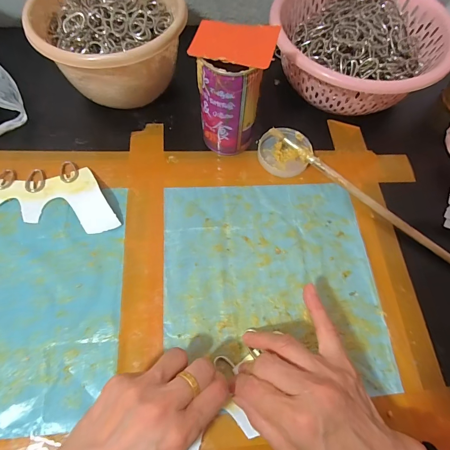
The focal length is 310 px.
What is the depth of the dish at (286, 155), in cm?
38.9
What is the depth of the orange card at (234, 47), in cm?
29.7
